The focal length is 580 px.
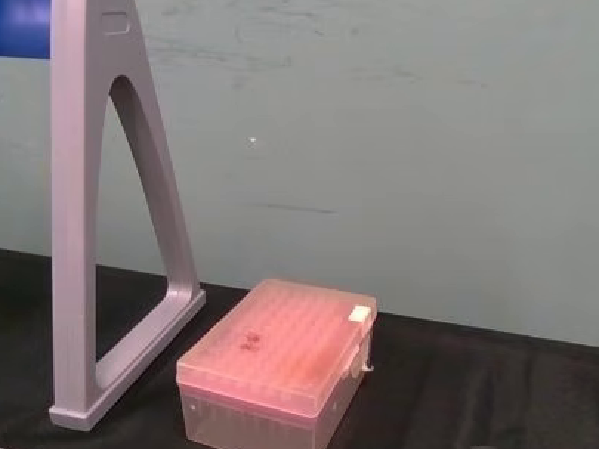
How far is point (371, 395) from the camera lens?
375 mm

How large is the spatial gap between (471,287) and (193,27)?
475 mm

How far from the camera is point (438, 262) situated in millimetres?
738

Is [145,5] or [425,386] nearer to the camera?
[425,386]

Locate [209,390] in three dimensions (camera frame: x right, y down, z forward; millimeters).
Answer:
(-49, 90, 312)

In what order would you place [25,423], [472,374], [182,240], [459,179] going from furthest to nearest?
[459,179] > [182,240] > [472,374] > [25,423]

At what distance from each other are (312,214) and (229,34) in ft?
0.802

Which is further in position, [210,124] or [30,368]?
[210,124]

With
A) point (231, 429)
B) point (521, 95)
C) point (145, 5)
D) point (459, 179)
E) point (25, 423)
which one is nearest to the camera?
point (231, 429)

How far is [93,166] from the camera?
324 millimetres

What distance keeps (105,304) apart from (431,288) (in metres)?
0.427

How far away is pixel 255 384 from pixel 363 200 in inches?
18.29

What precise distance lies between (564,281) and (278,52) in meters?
0.443

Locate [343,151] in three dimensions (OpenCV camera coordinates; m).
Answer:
(0.055, -0.090, 0.728)

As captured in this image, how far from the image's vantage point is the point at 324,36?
68.6 centimetres

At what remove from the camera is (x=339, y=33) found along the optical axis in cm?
68.0

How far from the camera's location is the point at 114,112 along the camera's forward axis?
811 millimetres

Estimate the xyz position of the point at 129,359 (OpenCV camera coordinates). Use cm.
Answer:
(-11.3, 9.0, 38.6)

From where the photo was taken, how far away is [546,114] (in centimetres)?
63.7

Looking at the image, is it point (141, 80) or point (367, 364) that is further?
point (367, 364)

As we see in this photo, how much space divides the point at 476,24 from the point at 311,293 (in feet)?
1.297

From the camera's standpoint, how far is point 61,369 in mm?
338

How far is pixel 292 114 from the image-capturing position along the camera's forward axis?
0.733 metres
